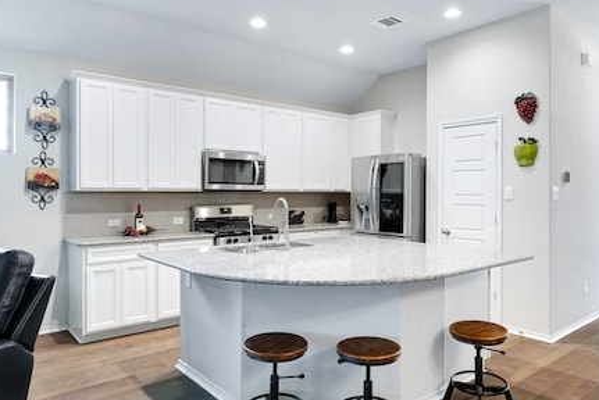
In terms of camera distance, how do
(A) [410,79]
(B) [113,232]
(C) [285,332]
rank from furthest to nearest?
(A) [410,79] → (B) [113,232] → (C) [285,332]

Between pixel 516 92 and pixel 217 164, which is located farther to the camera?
pixel 217 164

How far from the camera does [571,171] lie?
166 inches

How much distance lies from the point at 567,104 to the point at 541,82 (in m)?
0.43

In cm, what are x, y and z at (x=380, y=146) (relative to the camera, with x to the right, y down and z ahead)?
(111, -73, 602)

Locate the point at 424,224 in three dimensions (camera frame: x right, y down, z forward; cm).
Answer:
(148, 28, 518)

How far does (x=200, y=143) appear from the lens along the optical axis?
5111mm

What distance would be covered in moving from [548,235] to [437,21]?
2.30m

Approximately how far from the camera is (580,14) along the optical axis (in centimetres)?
405

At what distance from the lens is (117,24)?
172 inches

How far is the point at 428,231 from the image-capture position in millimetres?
5018

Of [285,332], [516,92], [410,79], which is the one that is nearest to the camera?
[285,332]

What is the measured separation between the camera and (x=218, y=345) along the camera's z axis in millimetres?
2943

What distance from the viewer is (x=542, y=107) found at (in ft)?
12.9

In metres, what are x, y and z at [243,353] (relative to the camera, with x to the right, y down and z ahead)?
(-0.32, 0.91, 2.70)

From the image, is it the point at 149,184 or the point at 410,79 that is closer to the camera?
the point at 149,184

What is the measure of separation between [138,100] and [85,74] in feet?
1.72

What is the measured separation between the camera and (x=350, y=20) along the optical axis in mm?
4358

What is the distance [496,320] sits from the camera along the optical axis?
4.35m

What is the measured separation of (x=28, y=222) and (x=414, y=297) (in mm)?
3756

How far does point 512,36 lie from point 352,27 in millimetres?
1568

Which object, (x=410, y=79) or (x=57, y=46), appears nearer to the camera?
(x=57, y=46)

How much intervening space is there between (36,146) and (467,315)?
4.18 meters
